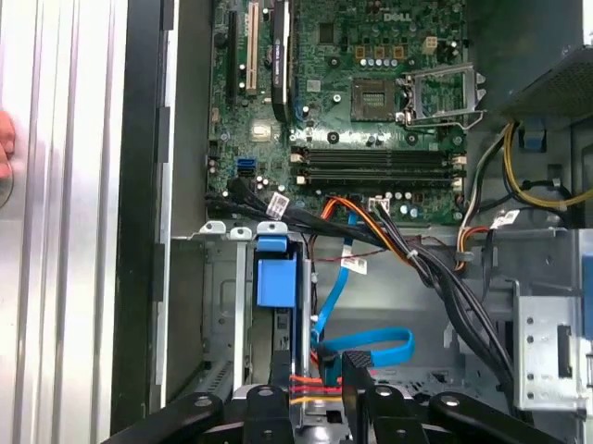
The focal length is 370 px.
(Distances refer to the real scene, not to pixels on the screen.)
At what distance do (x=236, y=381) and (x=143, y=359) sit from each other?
53 millimetres

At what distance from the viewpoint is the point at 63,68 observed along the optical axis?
0.386 m

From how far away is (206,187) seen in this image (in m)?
0.351

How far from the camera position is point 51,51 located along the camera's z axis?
387 mm

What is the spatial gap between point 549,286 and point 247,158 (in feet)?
0.840

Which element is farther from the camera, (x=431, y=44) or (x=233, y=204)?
(x=431, y=44)

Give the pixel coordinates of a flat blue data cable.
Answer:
(372, 344)

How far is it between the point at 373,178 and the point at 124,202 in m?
0.202

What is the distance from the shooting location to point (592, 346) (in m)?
0.196

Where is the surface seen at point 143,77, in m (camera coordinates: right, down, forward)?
(-0.082, -0.081, 0.199)

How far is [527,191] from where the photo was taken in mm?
354

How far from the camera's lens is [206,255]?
365 mm

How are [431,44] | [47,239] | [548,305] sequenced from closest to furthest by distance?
[548,305] → [431,44] → [47,239]

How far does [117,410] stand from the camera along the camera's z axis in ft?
0.625

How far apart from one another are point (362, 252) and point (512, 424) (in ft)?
0.697

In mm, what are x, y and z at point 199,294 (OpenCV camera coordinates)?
(-89, 65, 347)

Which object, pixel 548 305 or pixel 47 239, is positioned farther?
pixel 47 239

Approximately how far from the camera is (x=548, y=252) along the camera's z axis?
8.86 inches
